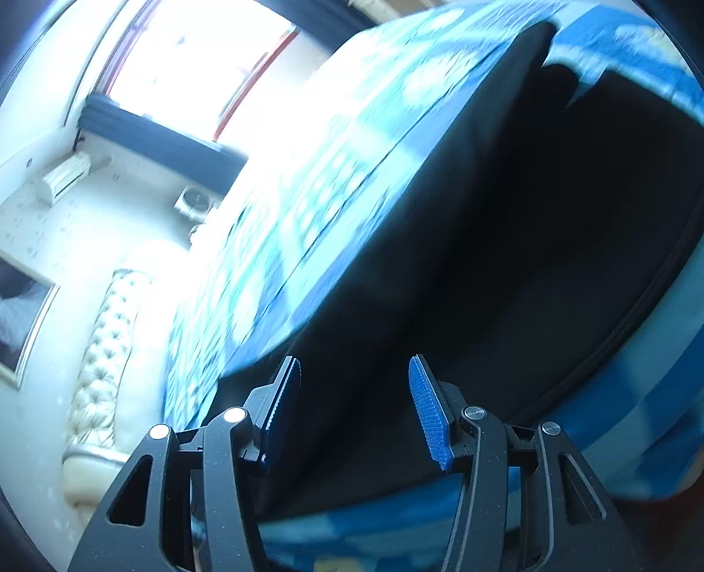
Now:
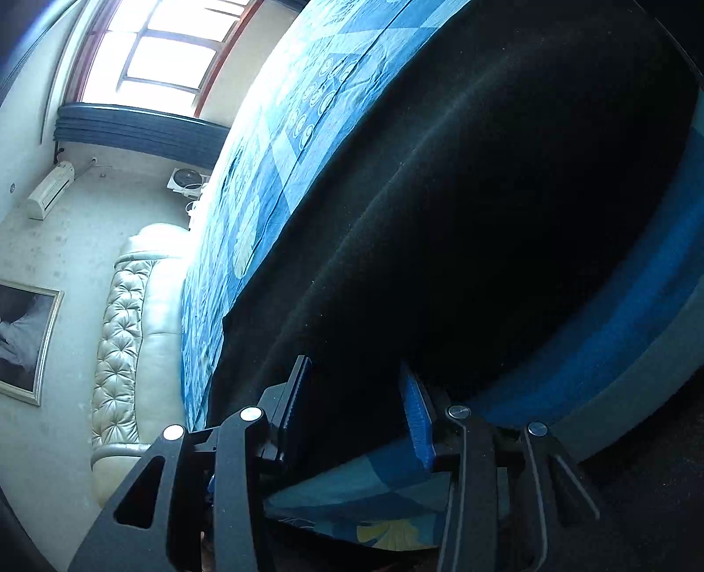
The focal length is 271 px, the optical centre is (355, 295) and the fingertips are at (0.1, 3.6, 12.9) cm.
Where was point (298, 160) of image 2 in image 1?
[301, 261]
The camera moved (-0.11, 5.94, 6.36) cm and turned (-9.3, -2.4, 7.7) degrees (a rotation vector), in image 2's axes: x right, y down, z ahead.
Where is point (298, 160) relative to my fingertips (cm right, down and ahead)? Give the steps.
Same point in image 1: (301, 261)
Lens distortion: too large to triangulate
Estimated depth ≈ 27.0 cm
Right of the camera ≈ -6.3 cm
Down from the camera ≈ -15.1 cm
Offset = (right, down, depth) - fingertips = (-6.3, -15.1, 27.0) - (0.1, 3.6, 12.9) = (-6.4, -18.7, 14.1) cm
Would the fingertips close on that exact spot? no
